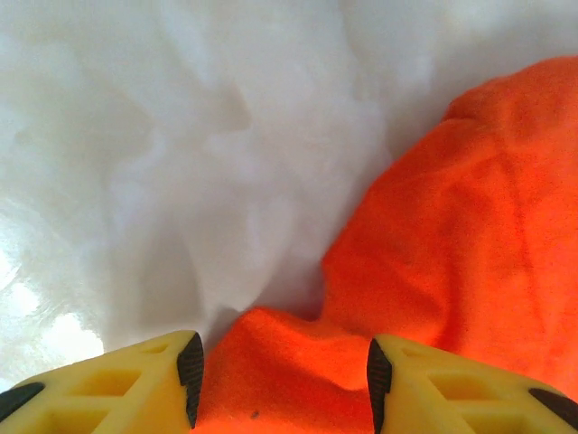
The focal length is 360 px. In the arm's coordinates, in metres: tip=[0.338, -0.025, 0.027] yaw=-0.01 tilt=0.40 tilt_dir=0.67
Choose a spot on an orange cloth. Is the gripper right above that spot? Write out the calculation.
Orange cloth: at (454, 258)
Going straight down, the gripper lands at: (274, 330)
Error right in the picture ≈ 0.054 m
Error up in the picture ≈ 0.020 m
Picture right, in the arm's axes = (cos(yaw), sin(yaw)) = (cos(-0.01), sin(-0.01)) = (1.000, -0.010)
Picture up, in the arm's axes = (-sin(yaw), cos(yaw)) = (0.010, 1.000)
Move = error right × picture right + error up × picture up = 0.054 × (1.000, -0.010) + 0.020 × (0.010, 1.000) = (0.054, 0.019) m
Target = tip + move = (0.338, -0.025) + (0.054, 0.019) = (0.392, -0.006) m
Length of the move = √(0.054² + 0.019²) = 0.057 m
Lined up (within 0.02 m)? 0.057 ≥ 0.02, so no
